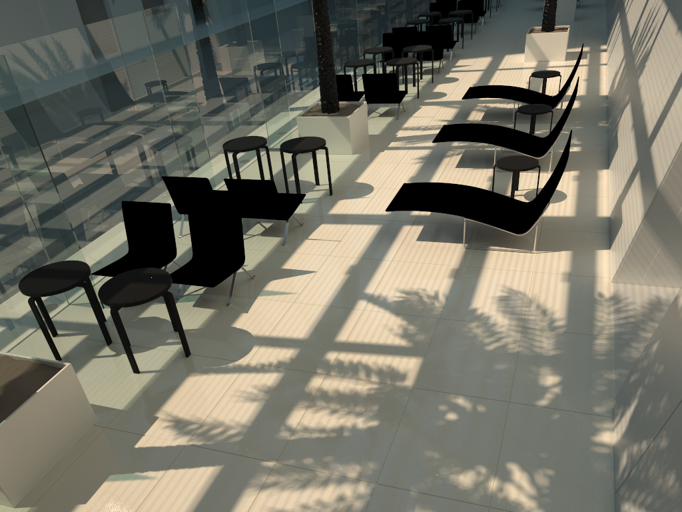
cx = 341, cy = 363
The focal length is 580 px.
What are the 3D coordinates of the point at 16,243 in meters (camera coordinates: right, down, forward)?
(-3.41, -1.27, 6.11)

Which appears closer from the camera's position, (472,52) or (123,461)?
(123,461)

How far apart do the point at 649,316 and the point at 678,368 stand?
2276 millimetres

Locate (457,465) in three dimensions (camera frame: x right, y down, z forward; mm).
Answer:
(872, 761, 4357)

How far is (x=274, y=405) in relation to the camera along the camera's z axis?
511cm

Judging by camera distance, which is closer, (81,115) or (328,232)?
(81,115)

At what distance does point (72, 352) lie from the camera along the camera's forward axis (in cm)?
607

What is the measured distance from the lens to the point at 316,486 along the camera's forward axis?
4.32 m

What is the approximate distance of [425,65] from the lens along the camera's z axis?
625 inches

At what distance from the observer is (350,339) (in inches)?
229

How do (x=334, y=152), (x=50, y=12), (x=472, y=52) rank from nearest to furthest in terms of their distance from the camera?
(x=334, y=152)
(x=472, y=52)
(x=50, y=12)

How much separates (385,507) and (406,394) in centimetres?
123

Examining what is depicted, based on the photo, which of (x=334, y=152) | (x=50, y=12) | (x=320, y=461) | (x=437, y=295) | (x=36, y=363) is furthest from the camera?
(x=50, y=12)

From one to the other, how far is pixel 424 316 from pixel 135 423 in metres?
2.99

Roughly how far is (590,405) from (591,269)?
91.2 inches

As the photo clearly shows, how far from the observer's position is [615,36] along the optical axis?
1422 centimetres

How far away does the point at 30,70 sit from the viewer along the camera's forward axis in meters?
5.99

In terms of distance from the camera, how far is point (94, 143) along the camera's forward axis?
22.8 ft

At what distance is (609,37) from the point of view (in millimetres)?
15790

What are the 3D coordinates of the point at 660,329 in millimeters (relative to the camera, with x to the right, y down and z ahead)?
(2294, -248, 4170)

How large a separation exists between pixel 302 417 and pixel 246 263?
121 inches

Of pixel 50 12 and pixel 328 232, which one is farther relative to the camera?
pixel 50 12

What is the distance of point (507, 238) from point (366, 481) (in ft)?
13.9
